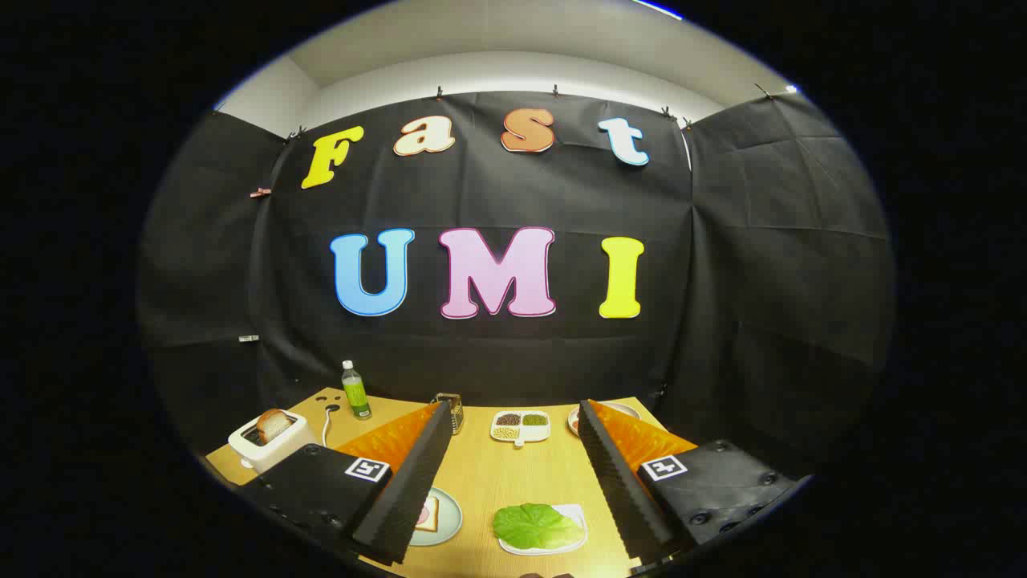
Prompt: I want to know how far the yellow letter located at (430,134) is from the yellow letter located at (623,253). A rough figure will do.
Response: approximately 879 millimetres

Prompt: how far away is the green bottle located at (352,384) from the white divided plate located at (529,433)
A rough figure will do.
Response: approximately 531 millimetres

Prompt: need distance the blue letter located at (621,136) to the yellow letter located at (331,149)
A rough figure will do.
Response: approximately 1244 millimetres

